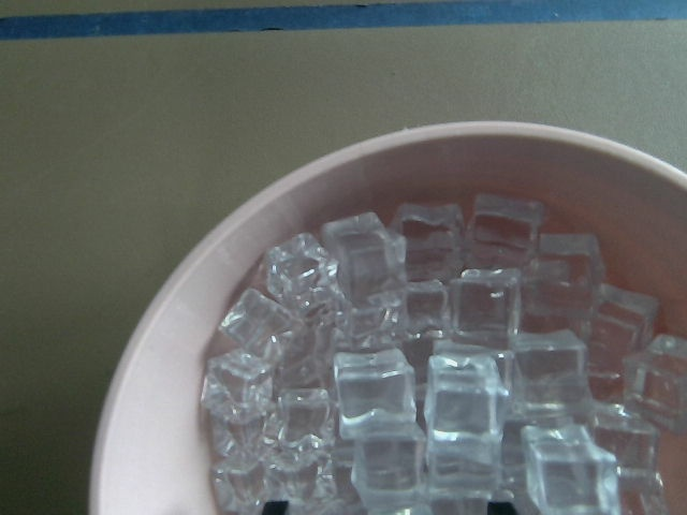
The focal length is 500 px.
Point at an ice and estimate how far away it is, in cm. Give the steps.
Location: (433, 230)
Opposite edges: (426, 206), (426, 279)
Size in the image = 279 − 206 = 73 px
Actual size ≈ 2.6 cm
Depth = focal length × actual size / size in the image = 500 × 2.6 / 73 = 17.8 cm
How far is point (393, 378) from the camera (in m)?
0.165
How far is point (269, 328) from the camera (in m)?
0.171
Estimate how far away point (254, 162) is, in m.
0.222
